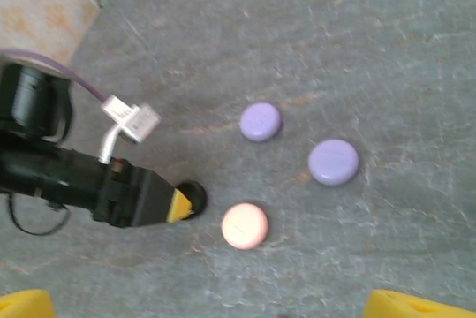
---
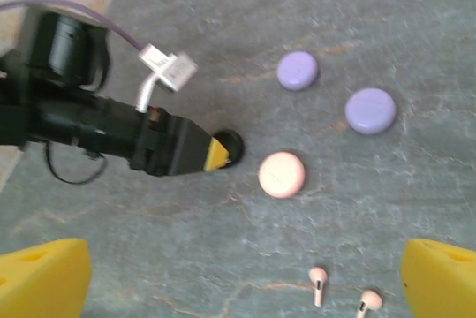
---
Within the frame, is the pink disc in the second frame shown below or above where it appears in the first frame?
above

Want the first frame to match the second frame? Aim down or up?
down

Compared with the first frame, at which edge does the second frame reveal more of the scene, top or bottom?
bottom

